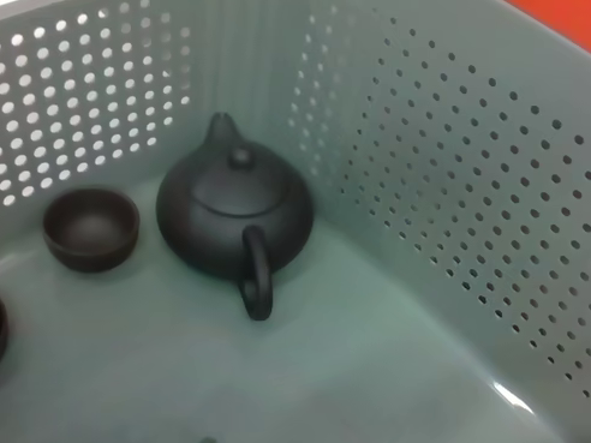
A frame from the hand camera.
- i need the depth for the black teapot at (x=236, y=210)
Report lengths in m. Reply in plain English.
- The range from the camera to the black teapot at (x=236, y=210) is 0.354 metres.
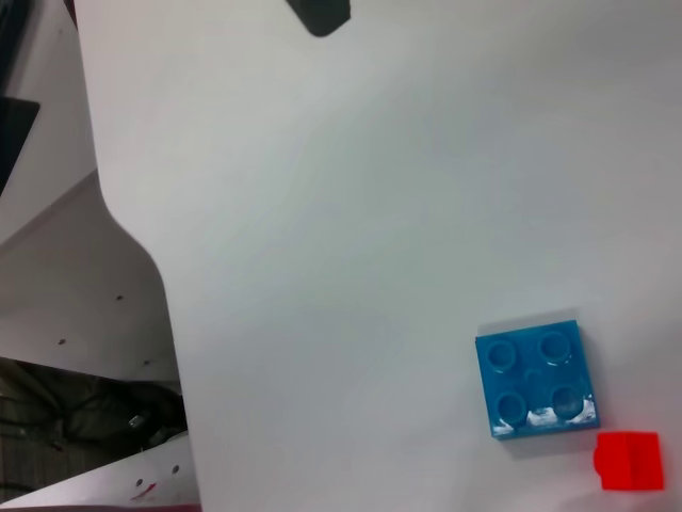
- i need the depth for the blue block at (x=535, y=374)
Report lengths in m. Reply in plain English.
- The range from the camera to the blue block at (x=535, y=374) is 0.195 metres.
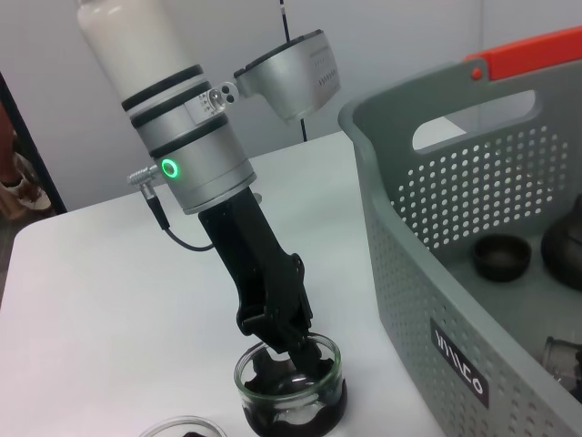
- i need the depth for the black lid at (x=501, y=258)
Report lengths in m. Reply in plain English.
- The range from the camera to the black lid at (x=501, y=258) is 0.488 metres.
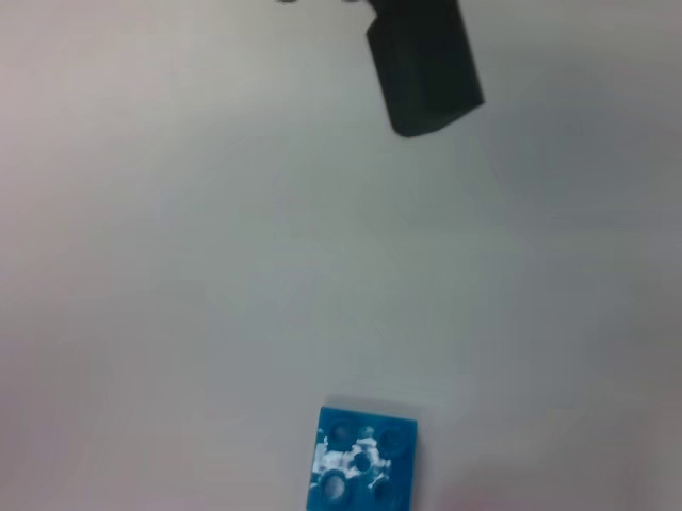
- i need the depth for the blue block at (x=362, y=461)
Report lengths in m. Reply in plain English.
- The range from the camera to the blue block at (x=362, y=461) is 0.199 metres.
